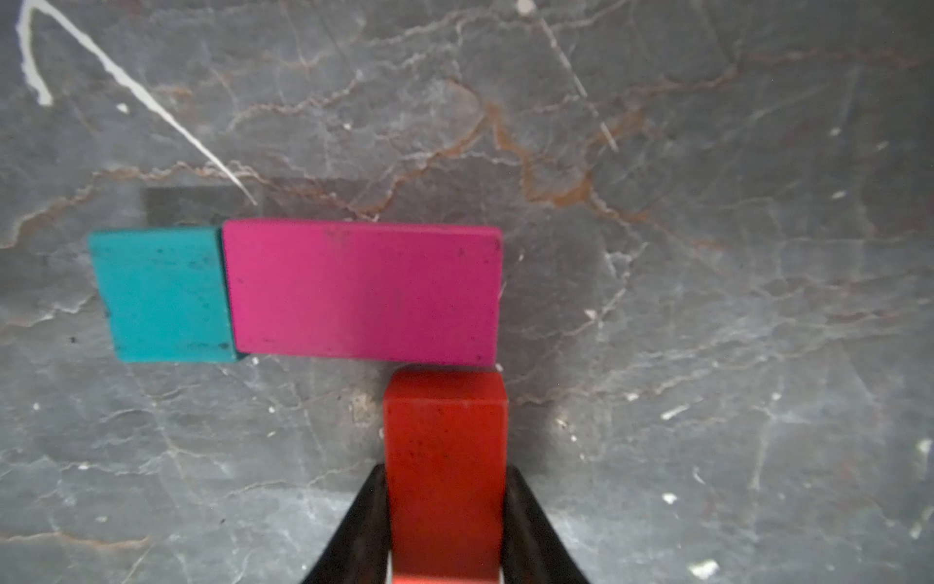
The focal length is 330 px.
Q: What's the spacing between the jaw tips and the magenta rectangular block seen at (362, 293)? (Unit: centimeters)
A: 5.9
